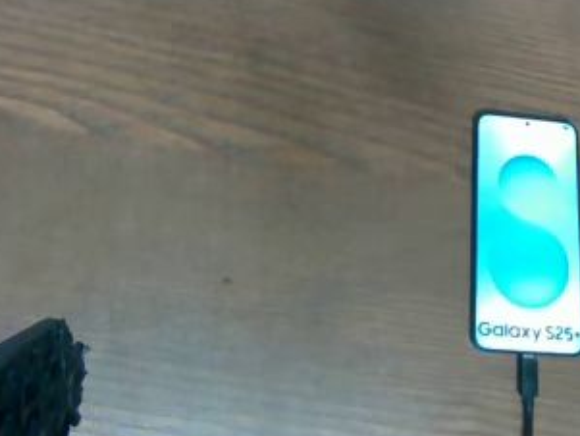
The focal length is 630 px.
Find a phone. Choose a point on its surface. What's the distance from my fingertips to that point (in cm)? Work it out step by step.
Where the fingertips would meet: pixel (354, 357), depth ≈ 9.5 cm
Phone: pixel (530, 317), depth ≈ 39.9 cm
Forward = object depth - fingertip depth = 39.9 - 9.5 = 30.4 cm
Right of the fingertips ≈ 10.9 cm
Down from the fingertips ≈ 8.2 cm
Straight-line distance = sqrt(forward^2 + right^2 + down^2) = sqrt(30.4^2 + 10.9^2 + 8.2^2) = 33.3 cm
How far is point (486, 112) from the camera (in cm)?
44.3
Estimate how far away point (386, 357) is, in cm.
38.2
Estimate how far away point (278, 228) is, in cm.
39.4
